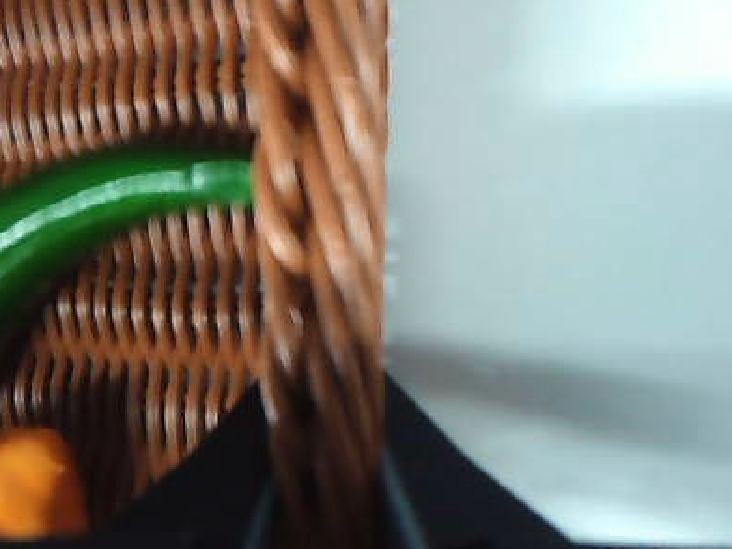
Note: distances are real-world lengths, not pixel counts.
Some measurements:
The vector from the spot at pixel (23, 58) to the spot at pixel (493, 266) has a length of 11.7 cm.
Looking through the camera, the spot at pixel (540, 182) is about 16.0 cm away.
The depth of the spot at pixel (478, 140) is 16.5 cm.
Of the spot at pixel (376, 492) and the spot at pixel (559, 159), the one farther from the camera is the spot at pixel (559, 159).
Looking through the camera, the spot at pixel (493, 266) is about 16.5 cm away.
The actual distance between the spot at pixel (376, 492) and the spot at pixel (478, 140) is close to 8.5 cm.
